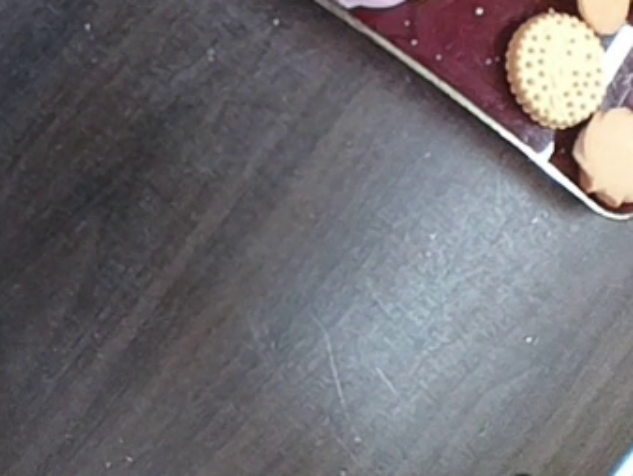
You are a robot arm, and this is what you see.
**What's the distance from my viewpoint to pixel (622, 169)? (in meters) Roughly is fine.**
0.25 meters.

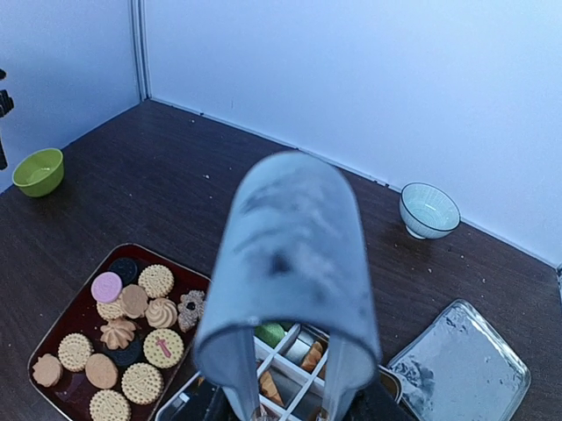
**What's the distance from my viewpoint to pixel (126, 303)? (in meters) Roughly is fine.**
0.30 meters.

